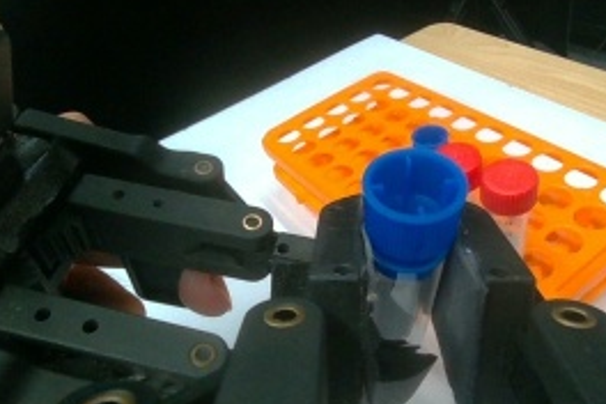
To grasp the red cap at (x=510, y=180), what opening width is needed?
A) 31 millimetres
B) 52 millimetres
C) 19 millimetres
C

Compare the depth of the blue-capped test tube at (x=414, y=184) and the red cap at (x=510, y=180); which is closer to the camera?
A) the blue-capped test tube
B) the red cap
A

